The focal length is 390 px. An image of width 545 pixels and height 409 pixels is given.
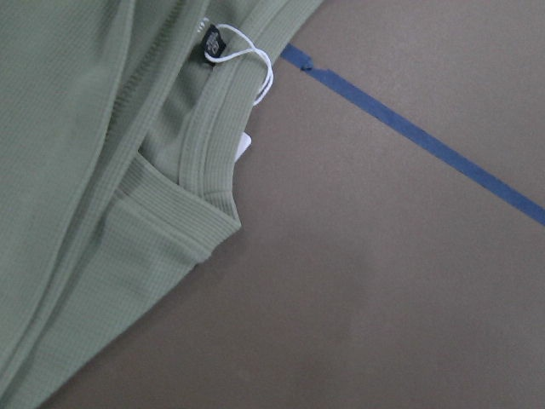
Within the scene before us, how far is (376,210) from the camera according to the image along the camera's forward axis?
21.8 centimetres

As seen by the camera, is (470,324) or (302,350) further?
(470,324)

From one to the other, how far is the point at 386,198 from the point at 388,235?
0.83 inches

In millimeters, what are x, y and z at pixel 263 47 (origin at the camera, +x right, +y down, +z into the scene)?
(-5, -84, 211)

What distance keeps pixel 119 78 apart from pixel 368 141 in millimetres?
134

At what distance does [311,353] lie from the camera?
19.7 centimetres

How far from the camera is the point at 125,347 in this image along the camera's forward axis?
17.6 centimetres

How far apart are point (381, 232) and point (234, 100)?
4.19 inches

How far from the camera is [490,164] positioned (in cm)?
24.3

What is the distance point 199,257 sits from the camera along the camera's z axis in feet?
0.60

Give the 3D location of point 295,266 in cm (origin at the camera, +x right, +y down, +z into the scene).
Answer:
(1.1, 3.2, 20.2)

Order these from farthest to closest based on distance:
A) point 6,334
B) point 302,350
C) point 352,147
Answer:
point 352,147
point 302,350
point 6,334

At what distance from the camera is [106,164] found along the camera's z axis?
0.18 meters

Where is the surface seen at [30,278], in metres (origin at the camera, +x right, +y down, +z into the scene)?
(-0.104, 0.032, 0.168)

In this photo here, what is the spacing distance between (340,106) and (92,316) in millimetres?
164

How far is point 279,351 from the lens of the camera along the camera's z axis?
0.634 ft

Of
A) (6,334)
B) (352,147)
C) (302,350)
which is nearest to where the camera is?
(6,334)

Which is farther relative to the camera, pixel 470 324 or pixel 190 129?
pixel 470 324

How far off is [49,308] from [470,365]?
21.7 cm

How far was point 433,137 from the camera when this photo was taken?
9.22 inches

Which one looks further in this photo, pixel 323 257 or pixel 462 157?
pixel 462 157

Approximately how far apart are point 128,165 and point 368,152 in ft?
0.42

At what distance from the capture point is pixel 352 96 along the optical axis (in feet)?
0.73
